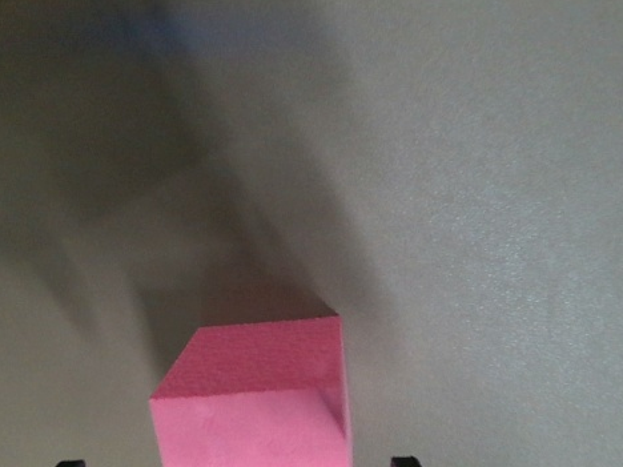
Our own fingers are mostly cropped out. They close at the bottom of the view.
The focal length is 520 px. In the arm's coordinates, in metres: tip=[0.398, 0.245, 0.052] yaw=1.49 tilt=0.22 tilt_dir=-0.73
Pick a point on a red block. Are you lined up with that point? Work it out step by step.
Red block: pixel (260, 451)
Where the gripper would land: (240, 464)
Error right in the picture ≈ 0.006 m
Error up in the picture ≈ 0.008 m
Picture right, in the arm's axes = (cos(yaw), sin(yaw)) = (cos(1.49), sin(1.49)) = (0.081, 0.997)
Picture up, in the arm's axes = (-sin(yaw), cos(yaw)) = (-0.997, 0.081)
Move = error right × picture right + error up × picture up = 0.006 × (0.081, 0.997) + 0.008 × (-0.997, 0.081) = (-0.007, 0.007) m
Target = tip + move = (0.398, 0.245) + (-0.007, 0.007) = (0.391, 0.252) m
Length of the move = √((-0.007)² + 0.007²) = 0.010 m
Lined up (within 0.02 m)? 0.010 < 0.02, so yes
